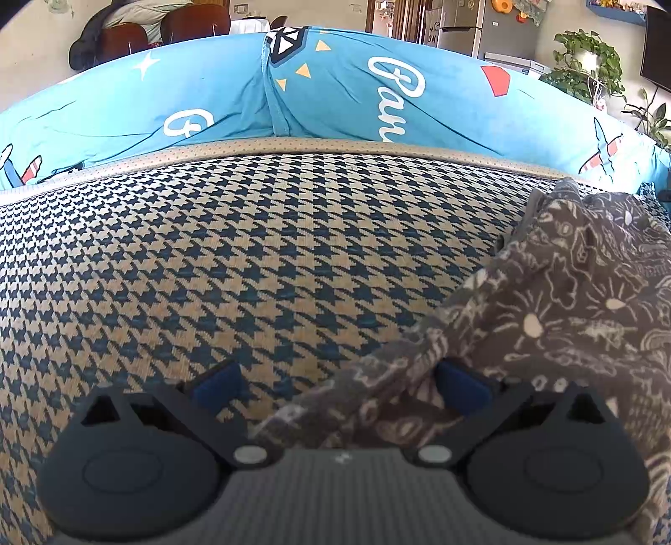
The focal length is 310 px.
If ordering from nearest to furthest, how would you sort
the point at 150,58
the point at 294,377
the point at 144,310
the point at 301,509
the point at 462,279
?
1. the point at 301,509
2. the point at 294,377
3. the point at 144,310
4. the point at 462,279
5. the point at 150,58

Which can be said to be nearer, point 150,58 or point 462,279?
point 462,279

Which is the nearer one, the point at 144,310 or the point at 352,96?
the point at 144,310

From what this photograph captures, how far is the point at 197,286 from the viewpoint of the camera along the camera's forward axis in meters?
0.20

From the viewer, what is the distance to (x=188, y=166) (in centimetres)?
33.4

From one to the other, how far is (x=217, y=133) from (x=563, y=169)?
0.59 meters

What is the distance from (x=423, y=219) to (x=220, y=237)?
0.17m

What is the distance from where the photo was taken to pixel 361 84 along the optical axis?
0.36 meters

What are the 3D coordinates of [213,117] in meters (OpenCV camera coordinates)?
(-0.173, -0.231, 0.347)

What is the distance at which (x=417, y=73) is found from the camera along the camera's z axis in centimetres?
35.7

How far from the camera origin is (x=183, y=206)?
0.26 meters

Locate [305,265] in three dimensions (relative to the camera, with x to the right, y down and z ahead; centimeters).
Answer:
(-2.6, -1.7, 21.8)

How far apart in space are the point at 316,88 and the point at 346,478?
0.43 metres

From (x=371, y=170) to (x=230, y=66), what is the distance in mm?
245

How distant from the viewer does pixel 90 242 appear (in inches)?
8.78

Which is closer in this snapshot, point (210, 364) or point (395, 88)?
point (210, 364)

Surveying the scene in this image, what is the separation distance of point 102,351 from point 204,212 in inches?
6.01

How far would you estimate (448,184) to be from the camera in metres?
0.33

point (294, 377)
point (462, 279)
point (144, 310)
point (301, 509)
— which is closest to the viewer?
point (301, 509)

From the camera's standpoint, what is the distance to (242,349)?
0.17m

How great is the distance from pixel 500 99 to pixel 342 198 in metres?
0.35

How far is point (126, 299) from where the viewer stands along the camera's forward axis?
18.3 centimetres

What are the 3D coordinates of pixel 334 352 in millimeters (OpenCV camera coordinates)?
(-4, 34, 168)
